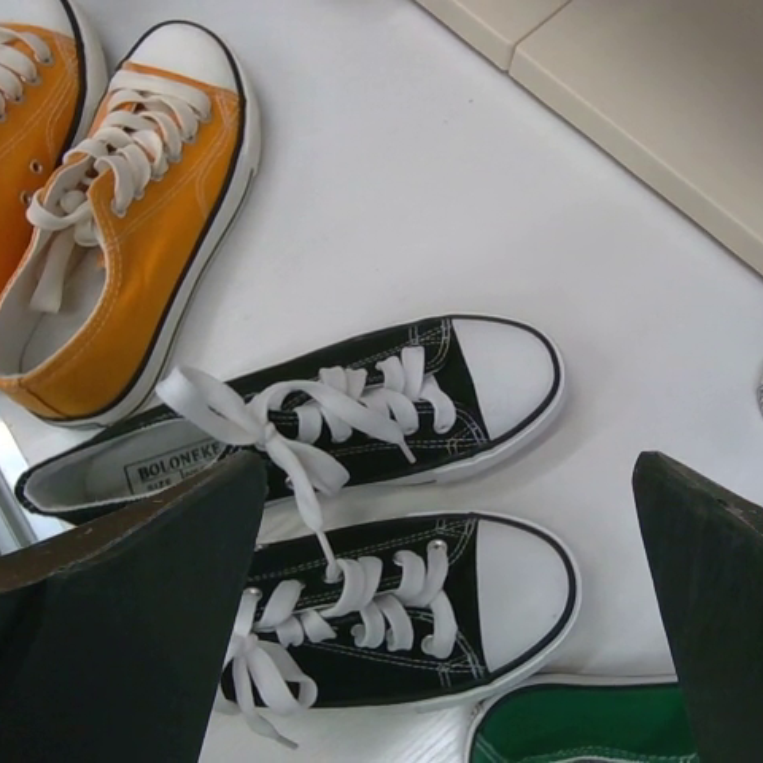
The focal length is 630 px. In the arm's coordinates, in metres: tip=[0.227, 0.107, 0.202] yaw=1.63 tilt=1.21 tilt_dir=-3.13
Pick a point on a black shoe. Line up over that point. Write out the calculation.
Black shoe: pixel (436, 611)
Where the gripper would land: (405, 535)
Offset right in the picture ≈ 0.014 m
Offset up in the picture ≈ -0.033 m
Picture right, in the arm's axes = (cos(yaw), sin(yaw)) = (cos(1.63), sin(1.63)) = (-0.059, 0.998)
Picture up, in the arm's axes = (-sin(yaw), cos(yaw)) = (-0.998, -0.059)
Move = offset right × picture right + offset up × picture up = 0.014 × (-0.059, 0.998) + (-0.033) × (-0.998, -0.059) = (0.032, 0.016) m
Target = tip + move = (0.227, 0.107) + (0.032, 0.016) = (0.259, 0.123) m
Distance to move = √(0.032² + 0.016²) = 0.036 m
Lined up before moving (within 0.02 m)? 0.036 ≥ 0.02, so no
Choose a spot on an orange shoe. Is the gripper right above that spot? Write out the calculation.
Orange shoe: pixel (132, 218)
Where the gripper would land: (405, 535)
Offset right in the picture ≈ -0.141 m
Offset up in the picture ≈ 0.149 m
Picture right, in the arm's axes = (cos(yaw), sin(yaw)) = (cos(1.63), sin(1.63)) = (-0.059, 0.998)
Picture up, in the arm's axes = (-sin(yaw), cos(yaw)) = (-0.998, -0.059)
Move = offset right × picture right + offset up × picture up = -0.141 × (-0.059, 0.998) + 0.149 × (-0.998, -0.059) = (-0.140, -0.150) m
Target = tip + move = (0.227, 0.107) + (-0.140, -0.150) = (0.087, -0.043) m
Distance to move = √((-0.140)² + (-0.150)²) = 0.205 m
Lined up (within 0.02 m)? 0.205 ≥ 0.02, so no
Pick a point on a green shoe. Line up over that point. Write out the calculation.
Green shoe: pixel (560, 719)
Where the gripper would land: (405, 535)
Offset right in the picture ≈ 0.070 m
Offset up in the picture ≈ -0.078 m
Picture right, in the arm's axes = (cos(yaw), sin(yaw)) = (cos(1.63), sin(1.63)) = (-0.059, 0.998)
Picture up, in the arm's axes = (-sin(yaw), cos(yaw)) = (-0.998, -0.059)
Move = offset right × picture right + offset up × picture up = 0.070 × (-0.059, 0.998) + (-0.078) × (-0.998, -0.059) = (0.074, 0.074) m
Target = tip + move = (0.227, 0.107) + (0.074, 0.074) = (0.301, 0.181) m
Distance to move = √(0.074² + 0.074²) = 0.105 m
Lined up before moving (within 0.02 m)? 0.105 ≥ 0.02, so no
